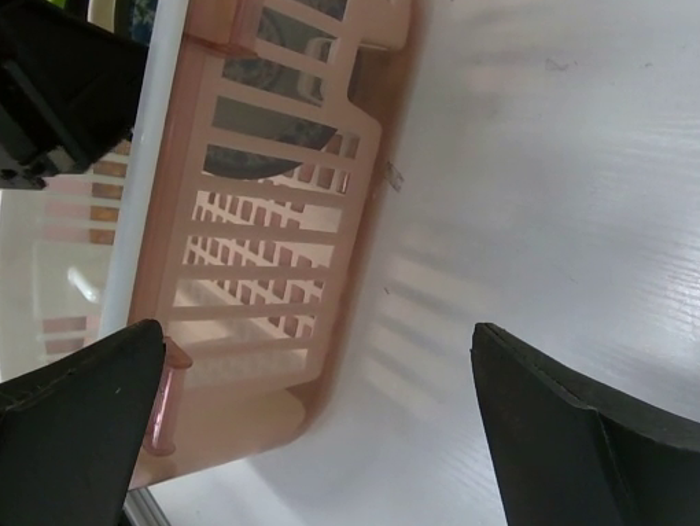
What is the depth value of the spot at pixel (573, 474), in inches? 3.4
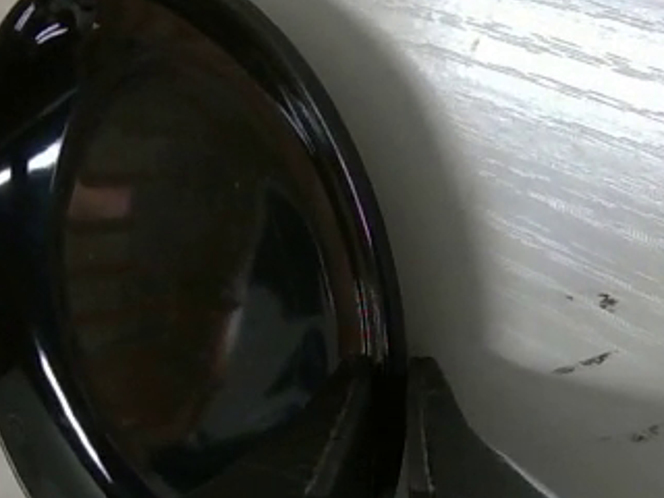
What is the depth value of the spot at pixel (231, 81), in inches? 6.4
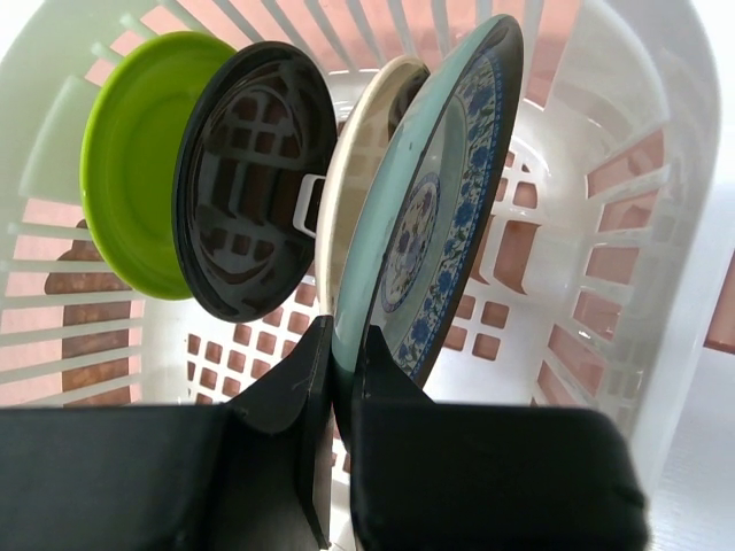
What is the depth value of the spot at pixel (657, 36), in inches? 5.8
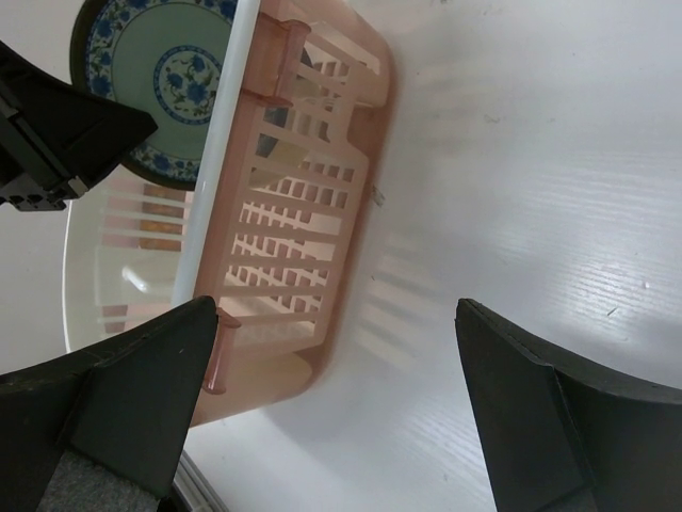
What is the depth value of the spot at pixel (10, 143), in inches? 7.9
